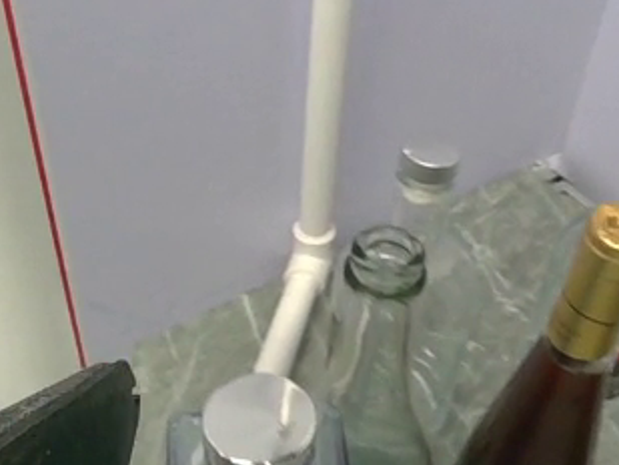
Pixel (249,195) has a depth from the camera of 654 mm.
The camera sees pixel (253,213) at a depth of 668 mm.
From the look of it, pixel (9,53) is 158 mm from the camera.
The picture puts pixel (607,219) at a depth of 311 mm.
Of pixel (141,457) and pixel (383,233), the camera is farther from pixel (141,457).
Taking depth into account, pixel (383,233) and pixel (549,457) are 137 mm apart.
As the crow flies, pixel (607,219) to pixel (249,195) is 377 mm.
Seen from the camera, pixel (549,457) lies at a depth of 380 mm.
